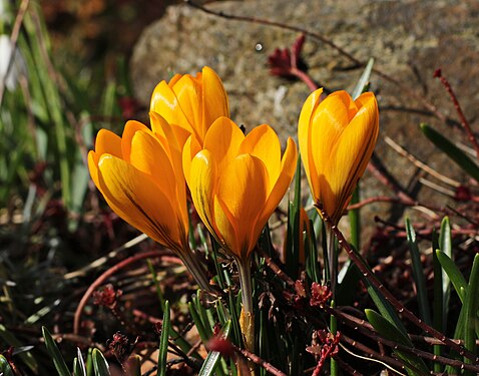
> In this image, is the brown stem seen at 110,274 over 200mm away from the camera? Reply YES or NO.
YES.
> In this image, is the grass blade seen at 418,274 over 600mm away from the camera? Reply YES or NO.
NO.
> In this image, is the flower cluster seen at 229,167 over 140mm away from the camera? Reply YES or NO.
YES.
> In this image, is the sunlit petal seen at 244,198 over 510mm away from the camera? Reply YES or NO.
NO.
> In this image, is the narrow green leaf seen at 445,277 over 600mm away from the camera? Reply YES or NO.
NO.
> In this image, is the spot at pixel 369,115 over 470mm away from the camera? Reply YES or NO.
NO.
